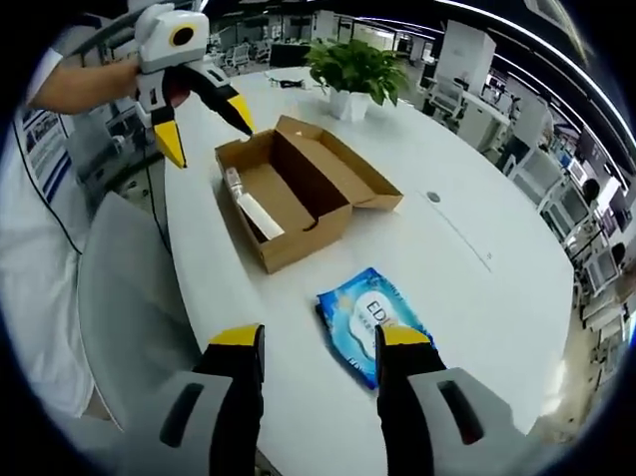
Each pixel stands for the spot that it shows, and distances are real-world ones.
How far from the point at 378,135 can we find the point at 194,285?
0.699 m

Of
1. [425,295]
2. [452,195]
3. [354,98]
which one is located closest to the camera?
[425,295]

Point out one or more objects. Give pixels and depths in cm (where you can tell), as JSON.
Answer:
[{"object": "blue wipes pack", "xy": [370, 322]}, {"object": "potted plant", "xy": [356, 71], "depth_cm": 48.2}]

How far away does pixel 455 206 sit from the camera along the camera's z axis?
0.475 meters

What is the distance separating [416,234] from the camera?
0.412m

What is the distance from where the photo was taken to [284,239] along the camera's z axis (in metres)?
0.287

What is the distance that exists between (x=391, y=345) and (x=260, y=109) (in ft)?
3.025

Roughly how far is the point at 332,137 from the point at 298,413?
60.4cm

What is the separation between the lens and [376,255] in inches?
14.83

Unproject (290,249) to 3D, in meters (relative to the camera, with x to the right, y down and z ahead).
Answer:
(-0.042, 0.018, 0.316)

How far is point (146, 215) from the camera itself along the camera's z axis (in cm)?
33.1

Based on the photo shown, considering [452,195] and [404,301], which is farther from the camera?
[452,195]

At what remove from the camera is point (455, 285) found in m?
0.346

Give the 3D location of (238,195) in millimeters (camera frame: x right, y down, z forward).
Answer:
(-164, -87, 404)

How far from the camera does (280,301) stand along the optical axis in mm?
318

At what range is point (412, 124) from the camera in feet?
2.483

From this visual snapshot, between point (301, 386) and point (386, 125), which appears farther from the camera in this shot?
point (386, 125)

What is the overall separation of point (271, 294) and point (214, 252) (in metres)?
0.138
